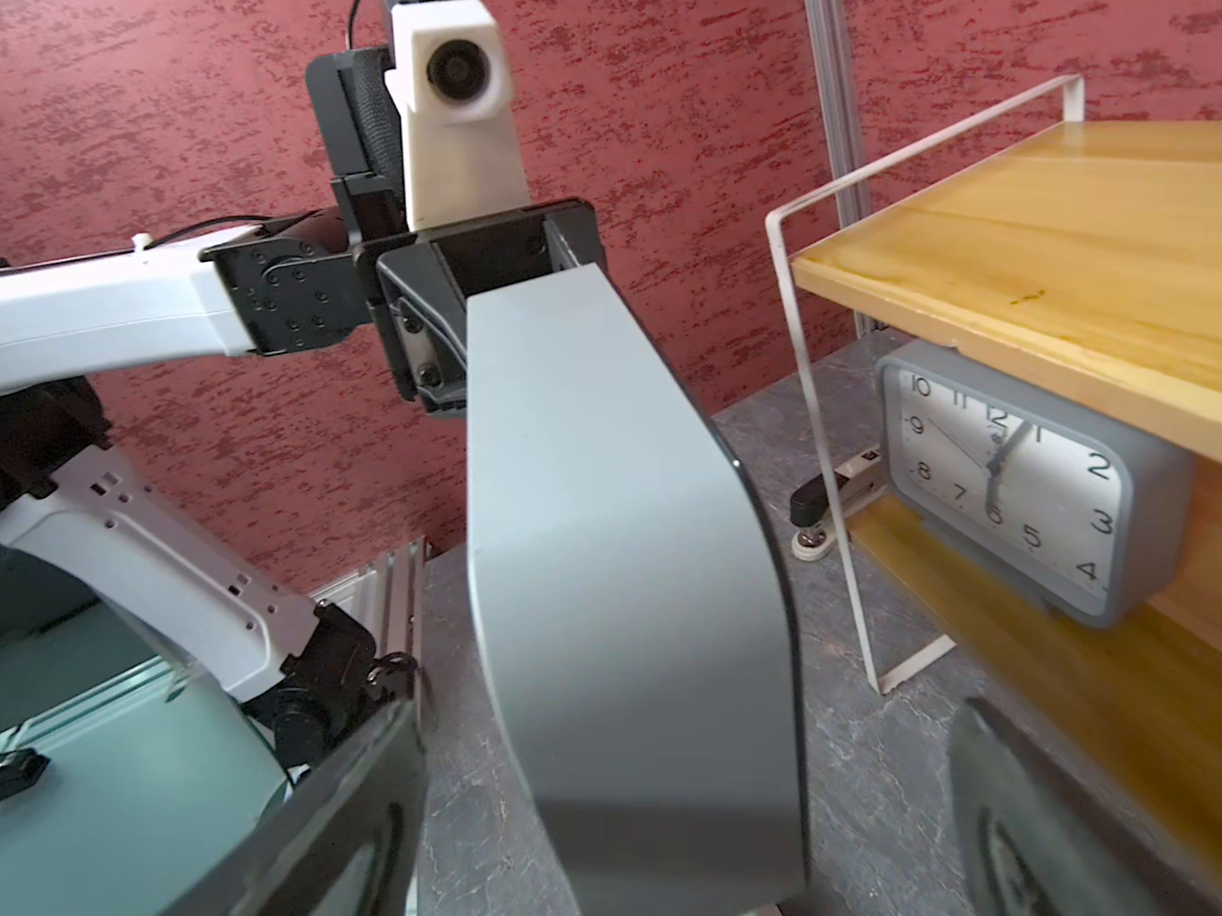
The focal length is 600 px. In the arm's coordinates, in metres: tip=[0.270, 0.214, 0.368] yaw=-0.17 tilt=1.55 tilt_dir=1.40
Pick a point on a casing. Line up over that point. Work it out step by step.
Casing: at (628, 566)
Going straight down, the gripper lands at: (681, 738)
Error right in the picture ≈ 0.002 m
Error up in the picture ≈ 0.001 m
Picture right, in the arm's axes = (cos(yaw), sin(yaw)) = (cos(-0.17), sin(-0.17)) = (0.986, -0.169)
Picture up, in the arm's axes = (-sin(yaw), cos(yaw)) = (0.169, 0.986)
Move = error right × picture right + error up × picture up = 0.002 × (0.986, -0.169) + 0.001 × (0.169, 0.986) = (0.002, 0.001) m
New position = tip + move = (0.270, 0.214) + (0.002, 0.001) = (0.272, 0.215) m
Length of the move = √(0.002² + 0.001²) = 0.002 m
Lined up to begin with (within 0.02 m)? 0.002 < 0.02, so yes
